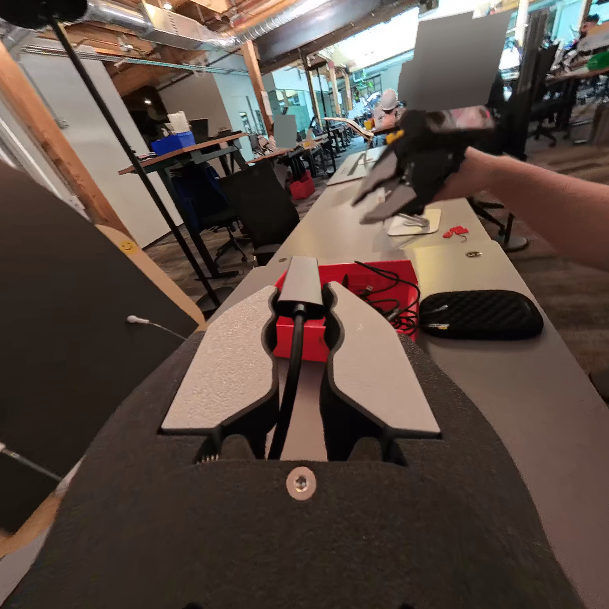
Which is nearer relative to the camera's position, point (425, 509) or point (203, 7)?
point (425, 509)

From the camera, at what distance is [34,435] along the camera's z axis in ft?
0.850

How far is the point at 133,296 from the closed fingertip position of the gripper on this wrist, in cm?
34.6

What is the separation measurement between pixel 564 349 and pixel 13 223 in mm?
774

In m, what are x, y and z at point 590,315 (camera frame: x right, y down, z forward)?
(1.369, 0.052, 1.225)

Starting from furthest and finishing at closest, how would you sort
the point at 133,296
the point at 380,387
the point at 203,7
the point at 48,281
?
the point at 203,7, the point at 133,296, the point at 48,281, the point at 380,387

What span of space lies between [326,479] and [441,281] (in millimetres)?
637

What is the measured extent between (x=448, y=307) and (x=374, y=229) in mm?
624

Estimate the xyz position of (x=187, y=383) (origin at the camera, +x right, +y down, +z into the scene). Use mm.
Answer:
(-34, 23, 73)

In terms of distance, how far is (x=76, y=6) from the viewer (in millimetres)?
1315

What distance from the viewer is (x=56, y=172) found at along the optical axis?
2311 mm

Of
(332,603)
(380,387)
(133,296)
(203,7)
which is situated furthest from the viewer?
(203,7)

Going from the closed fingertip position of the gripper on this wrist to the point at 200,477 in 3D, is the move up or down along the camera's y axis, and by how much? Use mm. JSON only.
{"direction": "down", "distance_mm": 42}

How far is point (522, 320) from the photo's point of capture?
0.423m

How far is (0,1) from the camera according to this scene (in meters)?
1.160

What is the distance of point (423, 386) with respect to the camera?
7.4 cm

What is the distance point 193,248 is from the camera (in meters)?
4.094

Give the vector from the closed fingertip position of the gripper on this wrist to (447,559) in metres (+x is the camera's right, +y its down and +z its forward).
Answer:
(0.024, 0.049, -0.103)

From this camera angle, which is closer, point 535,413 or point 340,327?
point 340,327

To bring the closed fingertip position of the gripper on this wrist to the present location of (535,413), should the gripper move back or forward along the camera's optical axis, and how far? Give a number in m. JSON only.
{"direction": "forward", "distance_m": 0.183}

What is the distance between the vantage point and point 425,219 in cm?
90.0

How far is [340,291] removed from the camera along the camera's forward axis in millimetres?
119

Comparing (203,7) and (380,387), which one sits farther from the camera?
(203,7)

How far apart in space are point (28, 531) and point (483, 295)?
0.695 metres

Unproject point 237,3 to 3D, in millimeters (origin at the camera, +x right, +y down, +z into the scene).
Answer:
(-1123, -5043, 4278)

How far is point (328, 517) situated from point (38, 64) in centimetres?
619.7

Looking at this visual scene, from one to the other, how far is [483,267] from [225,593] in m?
0.717
